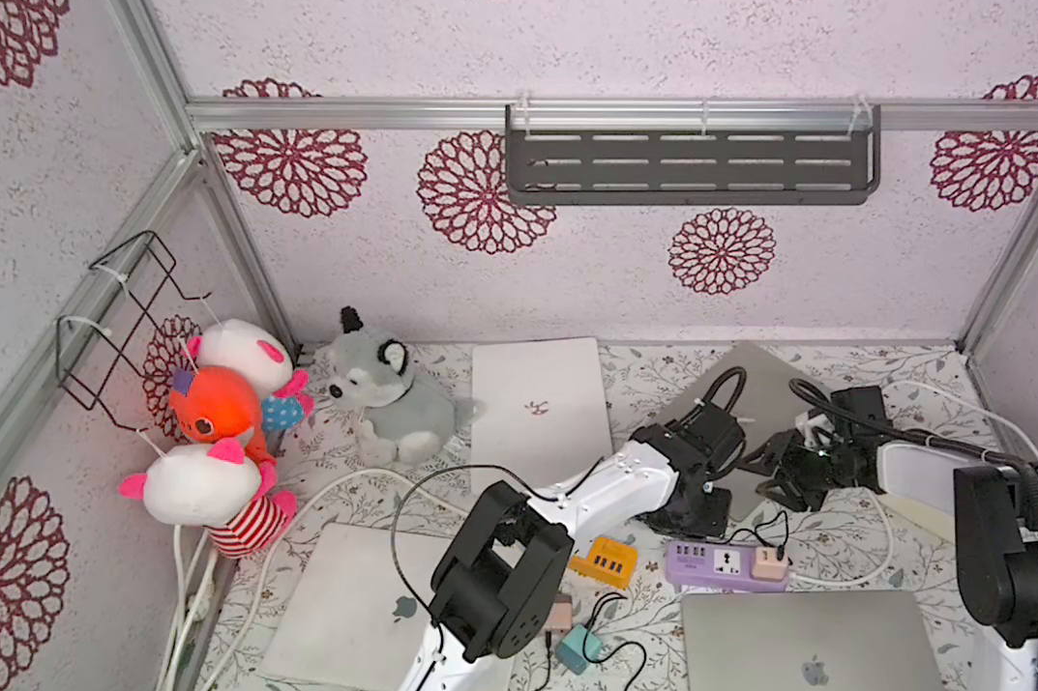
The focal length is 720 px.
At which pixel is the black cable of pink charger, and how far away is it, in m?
(548, 640), 0.901 m
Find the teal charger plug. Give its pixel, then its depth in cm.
(580, 648), 86.6 cm
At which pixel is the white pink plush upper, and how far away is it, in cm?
(246, 349), 95.6 cm
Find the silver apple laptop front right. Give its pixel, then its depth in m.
(780, 680), 0.865 m
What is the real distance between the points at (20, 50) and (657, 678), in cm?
94.1
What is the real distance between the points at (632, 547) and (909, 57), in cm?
72.8
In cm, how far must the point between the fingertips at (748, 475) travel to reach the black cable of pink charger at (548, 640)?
36.3
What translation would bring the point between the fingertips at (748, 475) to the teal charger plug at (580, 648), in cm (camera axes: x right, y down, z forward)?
-23.6, 19.4, -16.6
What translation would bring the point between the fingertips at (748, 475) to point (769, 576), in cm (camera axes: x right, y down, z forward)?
0.5, 12.0, -10.8
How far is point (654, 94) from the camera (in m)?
0.943
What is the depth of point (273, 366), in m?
0.971
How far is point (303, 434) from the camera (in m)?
1.125
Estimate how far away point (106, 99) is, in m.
0.826
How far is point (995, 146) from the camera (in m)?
1.007
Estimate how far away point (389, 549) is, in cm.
59.4
